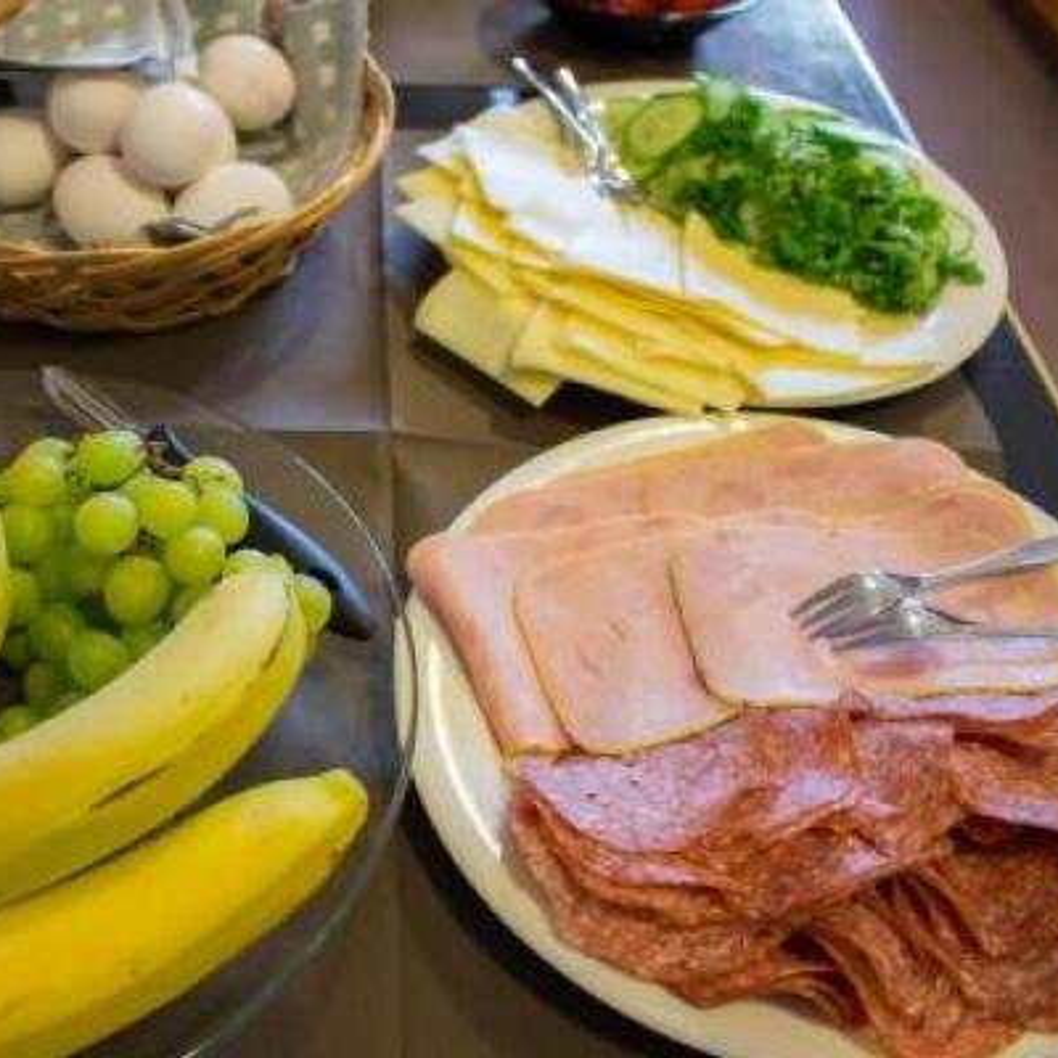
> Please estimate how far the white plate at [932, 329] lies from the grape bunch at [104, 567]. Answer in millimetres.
419mm
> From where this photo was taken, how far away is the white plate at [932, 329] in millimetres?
848mm
